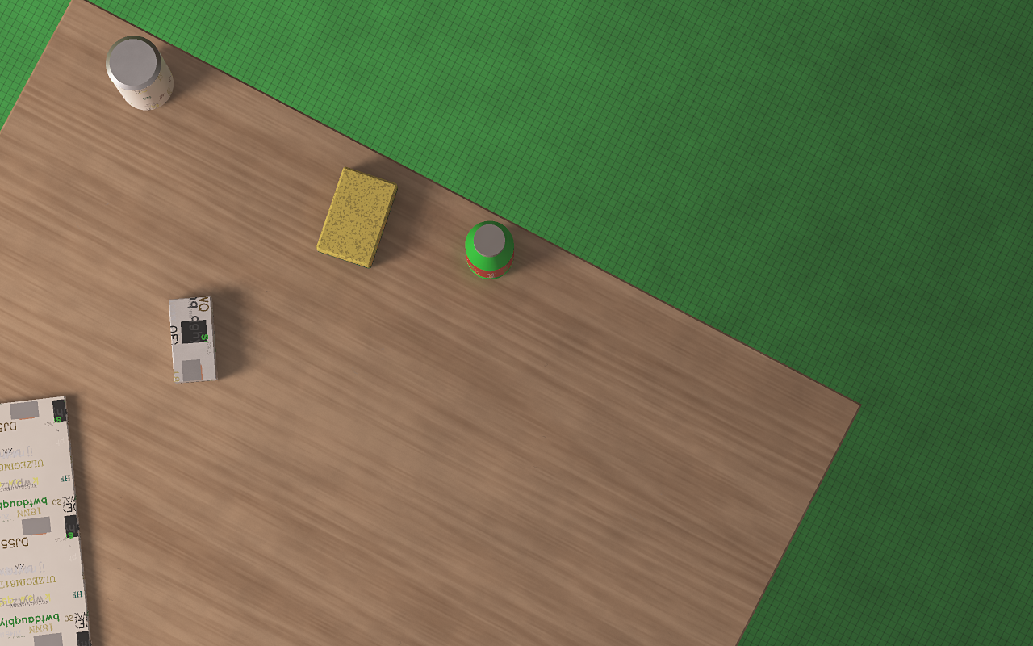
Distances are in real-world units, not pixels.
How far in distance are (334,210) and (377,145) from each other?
78.0 centimetres

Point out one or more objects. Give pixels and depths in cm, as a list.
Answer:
- can (140, 73): 342.1 cm
- box (193, 339): 351.2 cm

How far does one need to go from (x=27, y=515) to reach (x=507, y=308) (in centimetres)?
51.1

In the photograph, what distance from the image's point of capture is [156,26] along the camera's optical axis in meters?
4.306

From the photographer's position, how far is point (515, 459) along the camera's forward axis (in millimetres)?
3523

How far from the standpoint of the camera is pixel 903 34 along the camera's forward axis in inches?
169.54

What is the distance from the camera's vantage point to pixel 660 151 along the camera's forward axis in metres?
4.293

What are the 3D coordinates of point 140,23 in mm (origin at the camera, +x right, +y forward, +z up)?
(-450, 4306, 359)

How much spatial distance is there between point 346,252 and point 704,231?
2.830 ft

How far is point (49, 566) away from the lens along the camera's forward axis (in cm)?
350.3

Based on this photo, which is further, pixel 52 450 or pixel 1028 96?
pixel 1028 96

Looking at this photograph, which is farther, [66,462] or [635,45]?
[635,45]

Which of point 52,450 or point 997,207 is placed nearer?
point 52,450

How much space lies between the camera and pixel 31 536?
11.503ft

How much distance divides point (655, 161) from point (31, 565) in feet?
3.615

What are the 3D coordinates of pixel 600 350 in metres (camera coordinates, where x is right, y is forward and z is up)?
(0.082, 3.532, -0.027)

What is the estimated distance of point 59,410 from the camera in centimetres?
351.7

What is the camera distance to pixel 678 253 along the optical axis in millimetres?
4282
